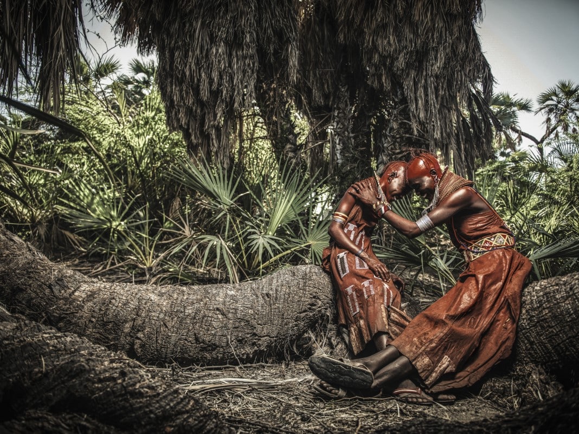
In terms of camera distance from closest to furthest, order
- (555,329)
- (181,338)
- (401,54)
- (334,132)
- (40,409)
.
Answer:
(40,409) → (555,329) → (181,338) → (401,54) → (334,132)

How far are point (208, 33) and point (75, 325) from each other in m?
3.74

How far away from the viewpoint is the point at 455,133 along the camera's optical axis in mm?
5350

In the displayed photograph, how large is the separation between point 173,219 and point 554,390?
4920 mm

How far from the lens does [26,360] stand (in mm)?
2330

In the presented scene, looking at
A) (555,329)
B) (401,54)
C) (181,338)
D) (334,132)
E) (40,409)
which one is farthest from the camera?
(334,132)

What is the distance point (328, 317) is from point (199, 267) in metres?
2.16

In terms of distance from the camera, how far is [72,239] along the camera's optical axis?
6083 millimetres

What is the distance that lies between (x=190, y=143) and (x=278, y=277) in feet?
9.04

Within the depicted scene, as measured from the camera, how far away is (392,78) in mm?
5231

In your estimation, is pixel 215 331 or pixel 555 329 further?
pixel 215 331

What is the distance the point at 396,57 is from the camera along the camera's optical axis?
492 centimetres

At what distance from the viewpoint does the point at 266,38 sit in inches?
210

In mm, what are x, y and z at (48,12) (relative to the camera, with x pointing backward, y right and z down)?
(-3721, -2164, -1841)

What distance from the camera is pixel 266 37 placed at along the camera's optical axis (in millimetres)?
5313

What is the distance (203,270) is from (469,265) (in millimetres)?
3198

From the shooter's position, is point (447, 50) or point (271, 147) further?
point (271, 147)

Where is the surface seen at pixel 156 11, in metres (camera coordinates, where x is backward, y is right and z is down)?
(-5.25, -1.69, -2.61)

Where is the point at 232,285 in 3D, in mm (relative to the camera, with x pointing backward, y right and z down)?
(-4041, -553, 667)

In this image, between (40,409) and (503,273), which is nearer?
(40,409)

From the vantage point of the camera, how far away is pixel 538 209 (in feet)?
18.2

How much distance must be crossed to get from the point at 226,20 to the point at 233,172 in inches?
73.8

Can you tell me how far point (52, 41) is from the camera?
3.78 m
